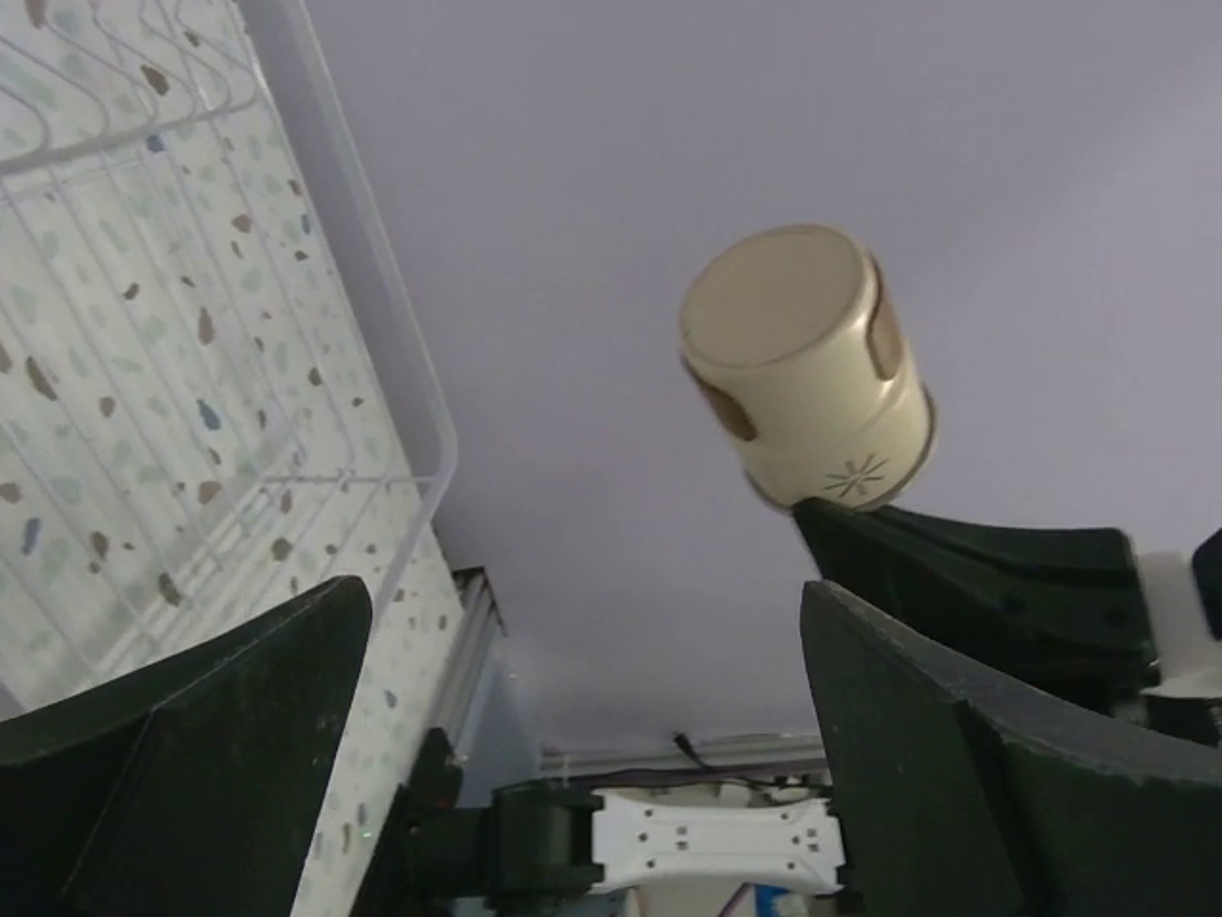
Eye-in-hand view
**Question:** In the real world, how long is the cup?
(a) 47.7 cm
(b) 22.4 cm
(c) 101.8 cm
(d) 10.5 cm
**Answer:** (d) 10.5 cm

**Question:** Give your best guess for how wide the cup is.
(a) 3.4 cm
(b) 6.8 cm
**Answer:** (b) 6.8 cm

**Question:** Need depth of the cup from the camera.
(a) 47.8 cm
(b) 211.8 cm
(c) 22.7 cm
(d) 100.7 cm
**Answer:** (c) 22.7 cm

